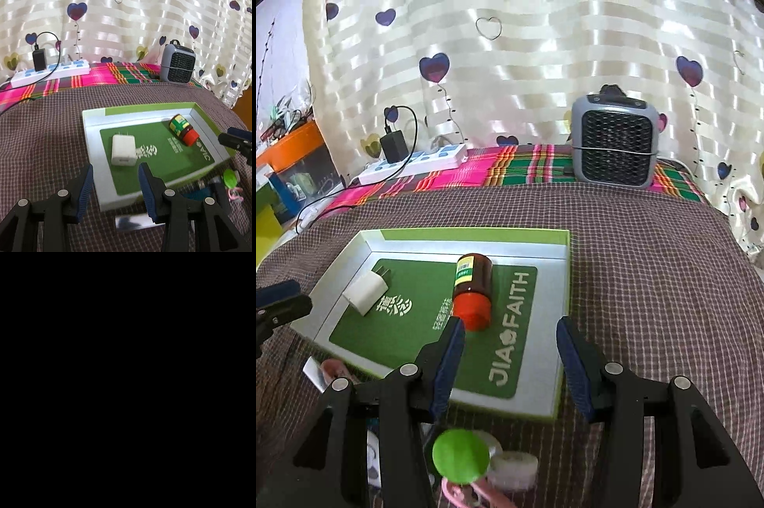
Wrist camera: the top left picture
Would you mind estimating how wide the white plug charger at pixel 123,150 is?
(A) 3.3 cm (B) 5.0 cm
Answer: (A)
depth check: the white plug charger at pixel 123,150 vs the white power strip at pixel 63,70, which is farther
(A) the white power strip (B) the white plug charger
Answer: (A)
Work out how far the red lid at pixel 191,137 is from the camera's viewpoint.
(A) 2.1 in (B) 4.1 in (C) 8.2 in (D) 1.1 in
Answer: (C)
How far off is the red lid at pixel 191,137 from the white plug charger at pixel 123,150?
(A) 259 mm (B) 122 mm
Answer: (B)
